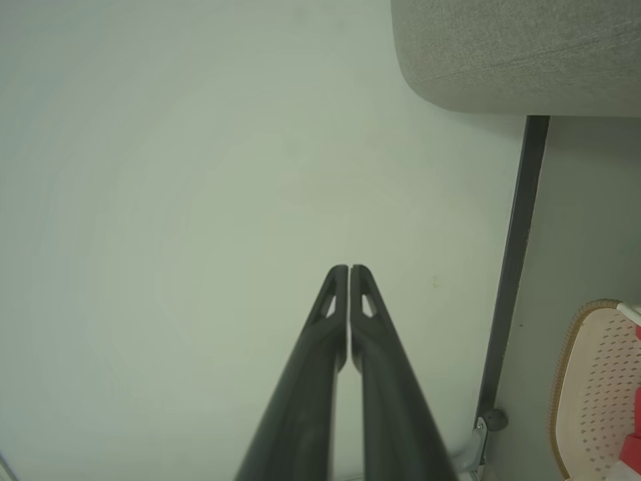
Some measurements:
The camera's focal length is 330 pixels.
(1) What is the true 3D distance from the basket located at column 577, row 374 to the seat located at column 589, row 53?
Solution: approximately 17.1 inches
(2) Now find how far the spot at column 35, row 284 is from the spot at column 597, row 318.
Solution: approximately 35.4 inches
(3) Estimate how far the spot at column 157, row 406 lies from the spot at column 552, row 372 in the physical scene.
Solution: approximately 34.4 inches
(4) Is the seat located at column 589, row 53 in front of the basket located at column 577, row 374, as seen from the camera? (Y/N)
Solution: Y
